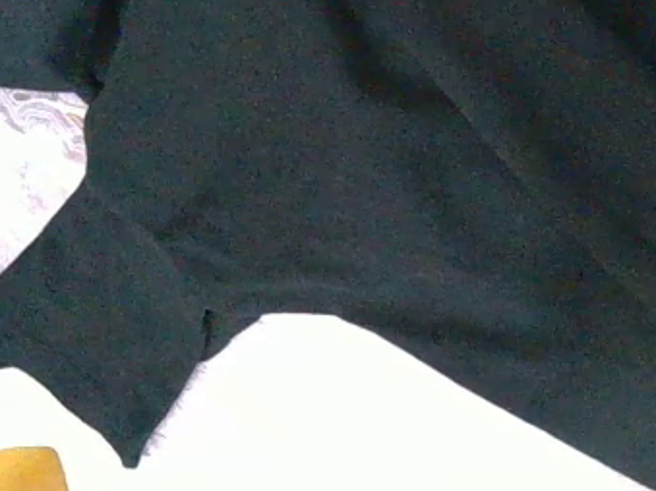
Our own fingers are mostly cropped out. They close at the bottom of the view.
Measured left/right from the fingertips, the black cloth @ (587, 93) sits 6.0 cm to the right.
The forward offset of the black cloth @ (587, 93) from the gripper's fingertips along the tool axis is 15.5 cm.
